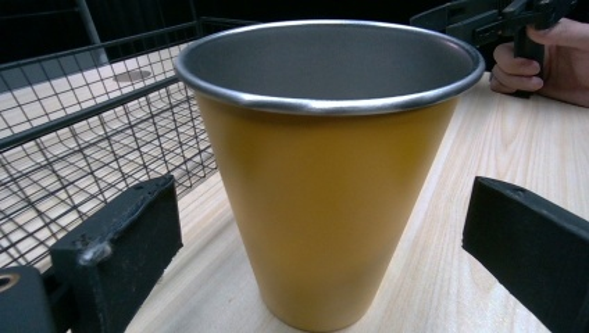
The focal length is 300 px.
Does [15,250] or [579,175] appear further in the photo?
[579,175]

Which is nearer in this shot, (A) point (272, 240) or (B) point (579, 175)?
(A) point (272, 240)

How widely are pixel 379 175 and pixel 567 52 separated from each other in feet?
1.15

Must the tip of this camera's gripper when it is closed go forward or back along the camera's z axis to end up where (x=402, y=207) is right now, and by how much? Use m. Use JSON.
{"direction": "back", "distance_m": 0.025}

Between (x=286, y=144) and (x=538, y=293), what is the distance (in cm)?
6.8

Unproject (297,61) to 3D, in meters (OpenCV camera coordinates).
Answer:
(0.001, -0.045, 0.128)

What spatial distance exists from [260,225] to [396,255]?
0.10 metres

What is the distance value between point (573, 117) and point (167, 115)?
0.40 meters

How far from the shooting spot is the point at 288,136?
6.5cm

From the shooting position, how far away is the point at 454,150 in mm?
247

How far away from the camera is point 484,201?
0.275ft

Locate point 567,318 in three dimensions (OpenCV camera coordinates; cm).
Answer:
(5.8, 3.2, 6.3)

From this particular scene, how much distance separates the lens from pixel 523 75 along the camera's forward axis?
309 millimetres

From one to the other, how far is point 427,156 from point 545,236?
1.21 inches

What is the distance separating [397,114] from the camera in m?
0.06

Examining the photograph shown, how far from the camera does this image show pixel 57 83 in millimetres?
407

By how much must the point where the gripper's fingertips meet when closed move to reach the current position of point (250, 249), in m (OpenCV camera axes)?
(-0.026, 0.023, -0.003)

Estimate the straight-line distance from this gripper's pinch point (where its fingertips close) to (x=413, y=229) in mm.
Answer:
94

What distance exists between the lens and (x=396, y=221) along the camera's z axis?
0.303ft

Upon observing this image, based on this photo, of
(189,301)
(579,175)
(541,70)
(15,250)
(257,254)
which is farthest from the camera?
(541,70)

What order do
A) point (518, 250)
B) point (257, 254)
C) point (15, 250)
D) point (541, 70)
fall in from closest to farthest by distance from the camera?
point (518, 250) < point (257, 254) < point (15, 250) < point (541, 70)

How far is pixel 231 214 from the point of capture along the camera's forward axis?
193 millimetres

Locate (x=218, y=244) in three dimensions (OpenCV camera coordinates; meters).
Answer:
(-0.044, 0.045, 0.173)

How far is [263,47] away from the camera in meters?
0.12

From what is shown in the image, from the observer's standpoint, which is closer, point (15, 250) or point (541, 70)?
point (15, 250)

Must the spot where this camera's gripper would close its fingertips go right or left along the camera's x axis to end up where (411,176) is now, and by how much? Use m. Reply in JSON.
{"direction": "right", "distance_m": 0.022}

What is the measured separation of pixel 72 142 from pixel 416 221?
0.29 m
